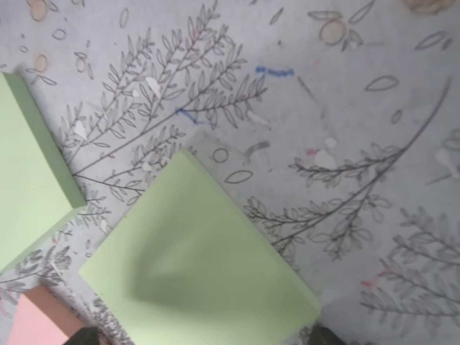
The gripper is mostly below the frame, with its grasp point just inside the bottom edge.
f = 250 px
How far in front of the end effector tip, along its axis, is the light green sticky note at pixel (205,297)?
Close to 1.4 cm.
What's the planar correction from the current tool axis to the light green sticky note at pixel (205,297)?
0.0 cm right and 0.7 cm up to line up with the light green sticky note at pixel (205,297).
